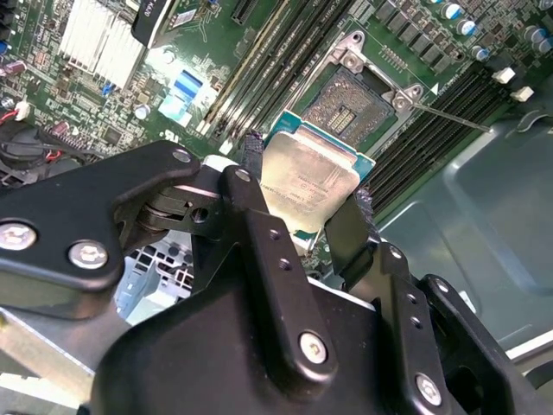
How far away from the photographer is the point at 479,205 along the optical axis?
22.6 centimetres

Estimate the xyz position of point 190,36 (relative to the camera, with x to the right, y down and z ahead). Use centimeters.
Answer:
(-5.5, -10.9, 22.0)

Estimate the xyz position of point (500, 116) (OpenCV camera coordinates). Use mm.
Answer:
(161, -64, 242)

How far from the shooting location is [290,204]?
153 mm

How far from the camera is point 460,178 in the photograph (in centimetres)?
25.3

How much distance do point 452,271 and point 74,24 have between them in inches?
11.07

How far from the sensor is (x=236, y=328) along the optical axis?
0.07 m

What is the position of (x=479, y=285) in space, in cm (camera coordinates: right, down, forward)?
(11.7, 4.6, 19.5)

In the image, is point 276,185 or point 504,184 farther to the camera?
point 504,184

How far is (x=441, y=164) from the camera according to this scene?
0.27 metres

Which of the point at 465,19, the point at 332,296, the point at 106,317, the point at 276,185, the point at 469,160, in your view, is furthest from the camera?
the point at 469,160

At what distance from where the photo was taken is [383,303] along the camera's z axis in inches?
3.69

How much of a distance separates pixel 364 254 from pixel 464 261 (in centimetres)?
12.0

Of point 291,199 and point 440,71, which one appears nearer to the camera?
point 291,199

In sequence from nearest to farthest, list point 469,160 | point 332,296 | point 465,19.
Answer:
point 332,296, point 465,19, point 469,160

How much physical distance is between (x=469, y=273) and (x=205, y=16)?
226mm

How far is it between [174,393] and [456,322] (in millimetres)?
84

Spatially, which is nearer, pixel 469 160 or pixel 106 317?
pixel 106 317

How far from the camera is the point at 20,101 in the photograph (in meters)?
0.25

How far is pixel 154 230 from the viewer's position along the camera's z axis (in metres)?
0.10

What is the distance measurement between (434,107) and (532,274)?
0.12 meters

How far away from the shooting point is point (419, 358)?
0.243 feet

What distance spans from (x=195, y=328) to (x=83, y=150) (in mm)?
254
